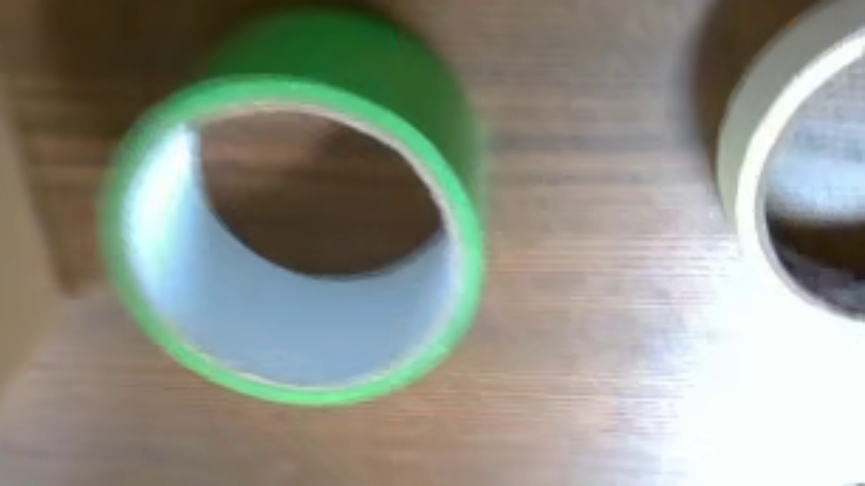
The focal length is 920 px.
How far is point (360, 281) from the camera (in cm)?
27.3
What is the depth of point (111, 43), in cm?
24.8
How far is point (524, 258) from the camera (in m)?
0.267
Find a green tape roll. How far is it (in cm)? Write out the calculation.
Location: (298, 337)
Edges: (292, 12), (292, 402)
Size in the image = 402 - 12 = 390 px
Physical size ≈ 9.8 cm
Distance from the camera = focal length * physical size / size in the image = 920 * 9.8 / 390 = 23.1 cm
